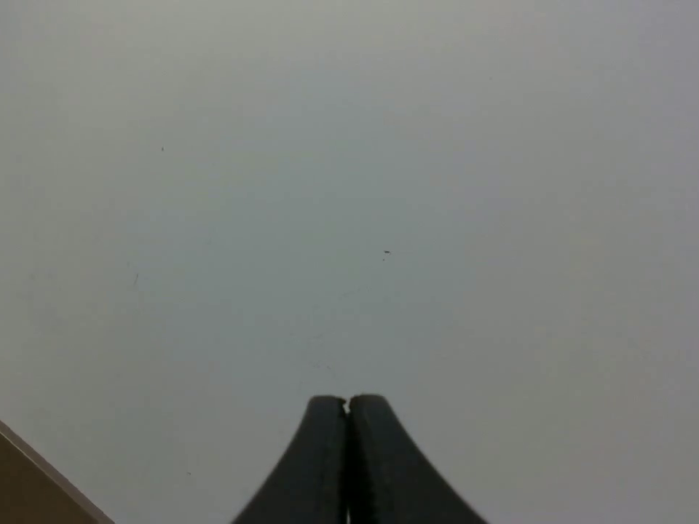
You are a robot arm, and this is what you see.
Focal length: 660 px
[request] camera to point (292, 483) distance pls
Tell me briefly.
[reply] Around 9 cm.
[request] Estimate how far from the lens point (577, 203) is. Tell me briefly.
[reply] I'd estimate 55 cm.
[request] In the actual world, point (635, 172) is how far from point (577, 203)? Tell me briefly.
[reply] Roughly 5 cm in a straight line.
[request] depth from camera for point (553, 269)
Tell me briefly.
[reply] I'd say 55 cm.
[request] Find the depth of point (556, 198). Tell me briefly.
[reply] Its depth is about 55 cm.
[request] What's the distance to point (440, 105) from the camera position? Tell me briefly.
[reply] Around 58 cm.
